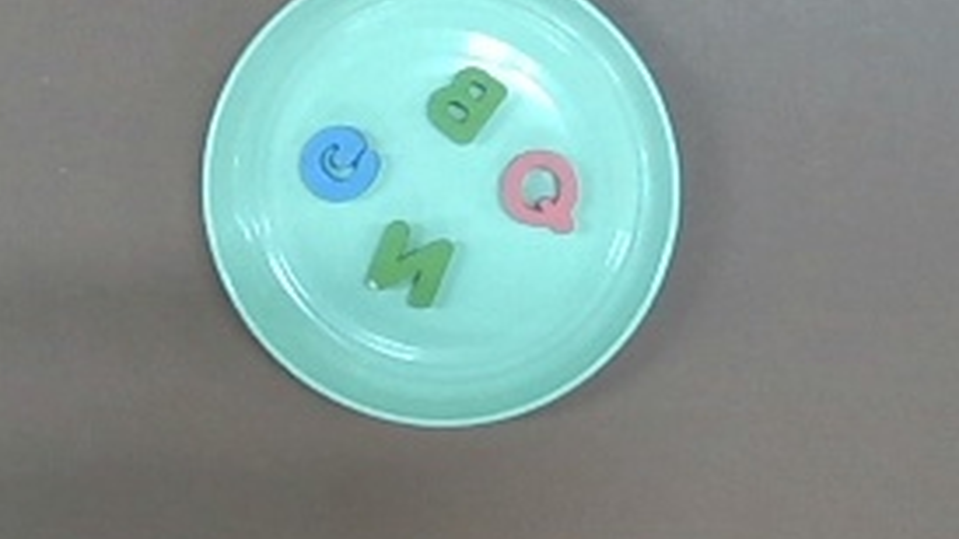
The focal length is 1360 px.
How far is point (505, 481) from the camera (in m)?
0.610
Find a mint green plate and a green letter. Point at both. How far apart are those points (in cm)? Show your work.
Mint green plate: pixel (442, 166), depth ≈ 58.3 cm
Green letter: pixel (397, 264), depth ≈ 58.6 cm
Difference in the image plane ≈ 4.6 cm
Depth difference = 58.6 - 58.3 = 0.3 cm
Total distance = √(difference in the image plane² + depth difference²) = √(4.6² + 0.3²) = 4.6 cm
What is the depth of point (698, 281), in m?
0.593
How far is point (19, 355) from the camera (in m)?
0.603
